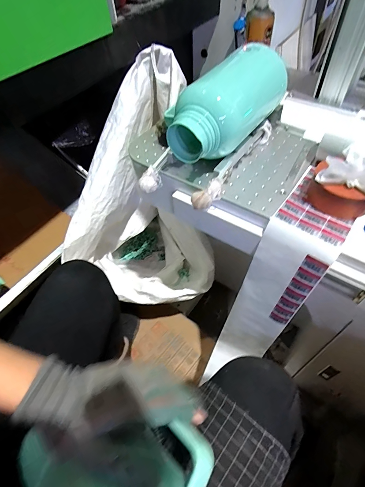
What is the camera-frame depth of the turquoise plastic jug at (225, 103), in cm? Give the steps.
Edges: (173, 154), (276, 53)
Real span parallel to the image plane ≈ 25.3 cm
Span in the image = √((276 - 173)² + (154 - 53)²) = 144 px
Focal length ≈ 280 px
Distance = focal length · real span / span in the image = 280 · 25.3 / 144 = 49.2 cm
